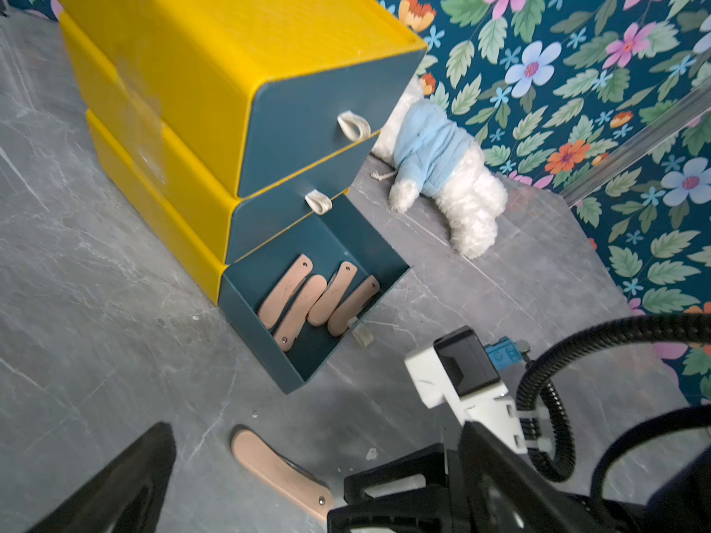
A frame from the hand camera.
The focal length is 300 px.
Looking at the point at (376, 153) and the point at (372, 288), what sits nearer the lens is the point at (372, 288).
Of the point at (523, 308) and the point at (103, 344), the camera is closer to the point at (103, 344).
The point at (105, 517) sits 6 centimetres from the camera.
The point at (124, 291) and the point at (647, 148) differ in depth, and the closer of them is the point at (124, 291).
The point at (103, 344) and the point at (376, 153) are 46 centimetres apart.
Measured point to point, the point at (105, 517) and the point at (647, 148) are 101 centimetres apart.
